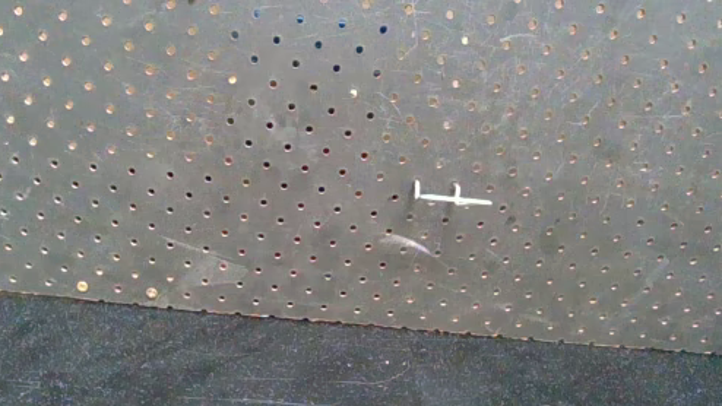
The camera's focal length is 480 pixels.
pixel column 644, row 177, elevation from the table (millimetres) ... 140
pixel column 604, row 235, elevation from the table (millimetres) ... 95
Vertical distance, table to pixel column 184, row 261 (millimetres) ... 42
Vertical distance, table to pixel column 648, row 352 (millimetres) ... 0
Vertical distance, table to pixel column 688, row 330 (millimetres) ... 23
